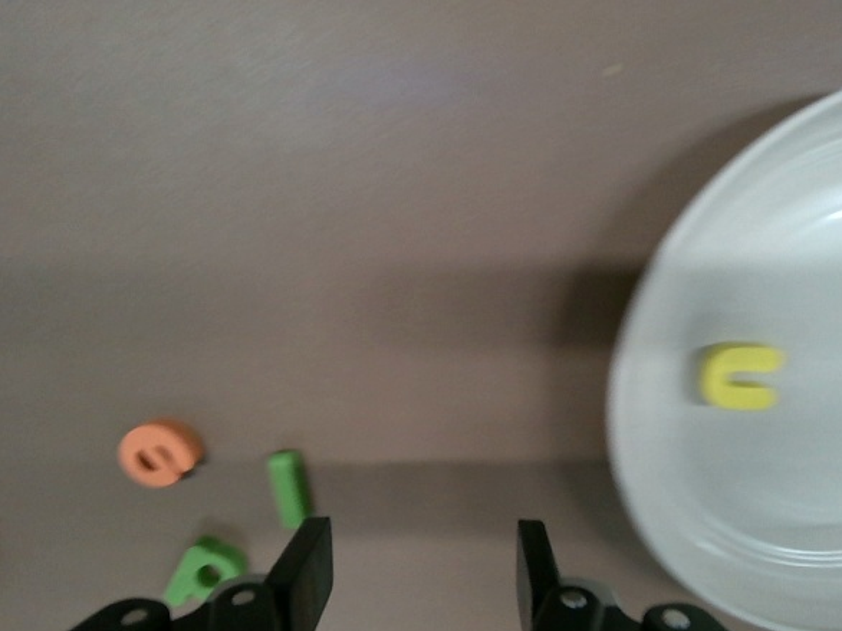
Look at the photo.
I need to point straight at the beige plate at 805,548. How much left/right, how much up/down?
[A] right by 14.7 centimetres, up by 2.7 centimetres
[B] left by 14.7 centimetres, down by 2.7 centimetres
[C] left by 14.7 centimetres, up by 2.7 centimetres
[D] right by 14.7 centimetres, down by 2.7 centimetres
[D]

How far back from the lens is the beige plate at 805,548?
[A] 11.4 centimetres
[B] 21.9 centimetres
[B]

